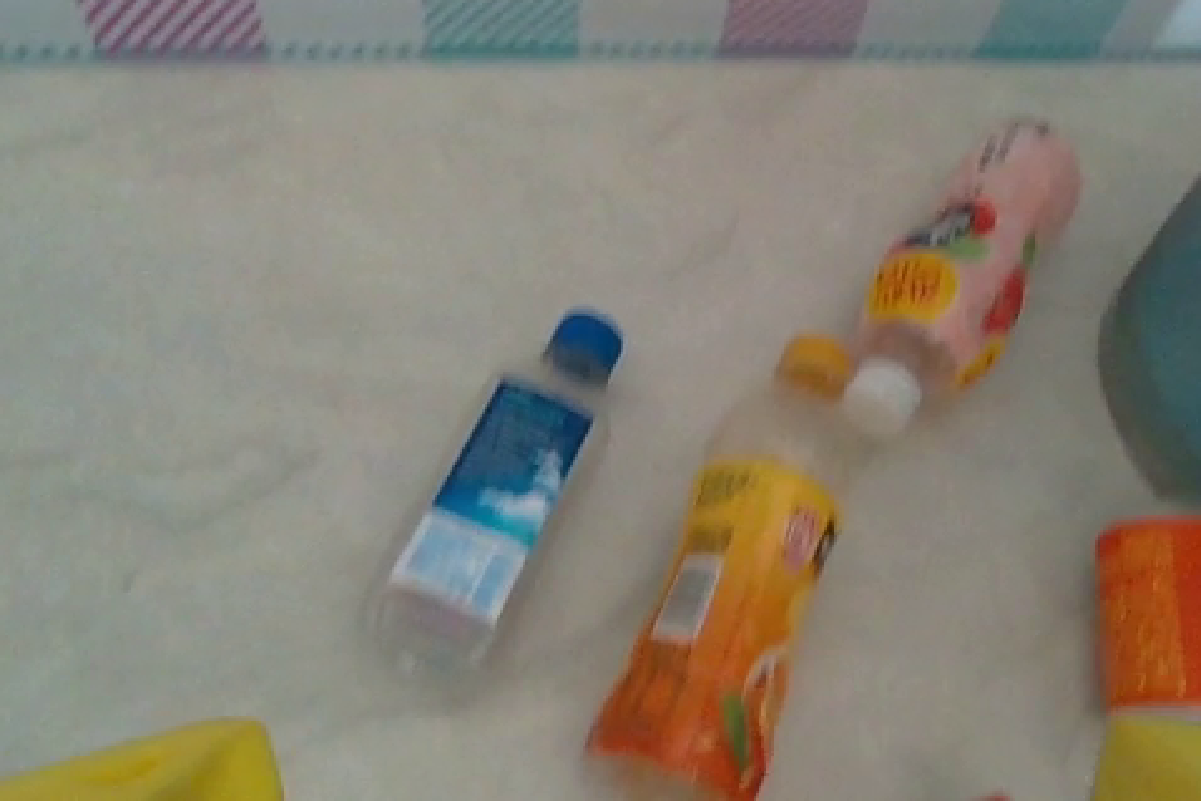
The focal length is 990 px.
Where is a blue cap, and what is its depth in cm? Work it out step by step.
Pixel: (584, 345)
Opposite edges: (555, 329), (616, 360)
Size in the image = sqrt((616 - 555)**2 + (360 - 329)**2) = 68 px
Real size ~ 2.9 cm
Distance from the camera = focal length * real size / size in the image = 990 * 2.9 / 68 = 42.2 cm
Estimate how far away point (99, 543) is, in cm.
39.0
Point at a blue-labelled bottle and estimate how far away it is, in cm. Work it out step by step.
Pixel: (461, 571)
Opposite edges: (451, 465), (555, 521)
Size in the image = sqrt((555 - 451)**2 + (521 - 465)**2) = 118 px
Real size ~ 4.4 cm
Distance from the camera = focal length * real size / size in the image = 990 * 4.4 / 118 = 36.9 cm
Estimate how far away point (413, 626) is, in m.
0.346
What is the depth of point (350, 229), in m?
0.484
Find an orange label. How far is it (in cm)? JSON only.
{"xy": [697, 701], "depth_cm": 33.1}
